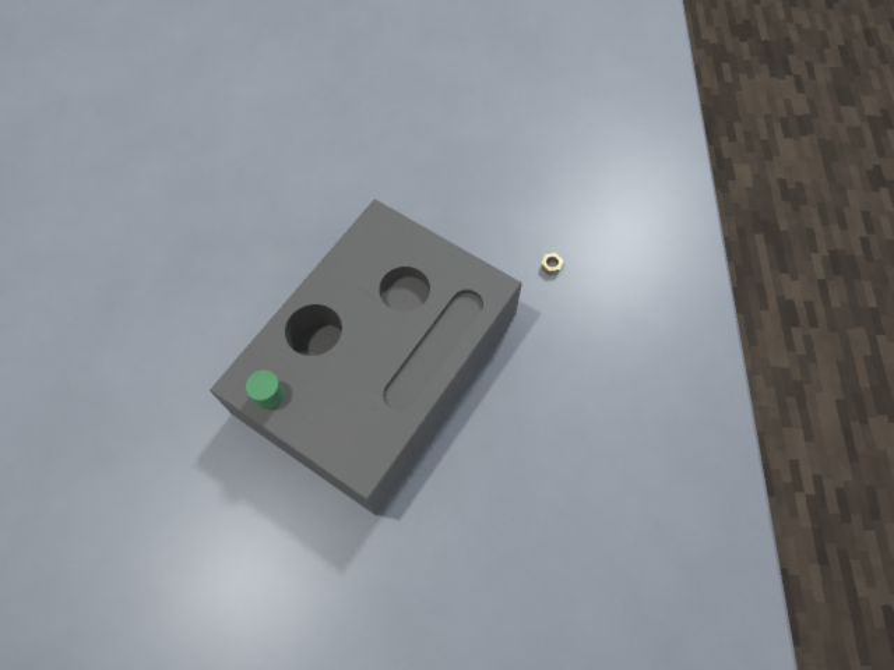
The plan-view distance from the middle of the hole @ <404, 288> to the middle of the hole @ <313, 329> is 4.5 cm.
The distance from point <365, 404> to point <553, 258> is 13.0 cm.
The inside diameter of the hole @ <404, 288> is 2.3 cm.
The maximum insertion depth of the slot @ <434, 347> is 0.3 cm.
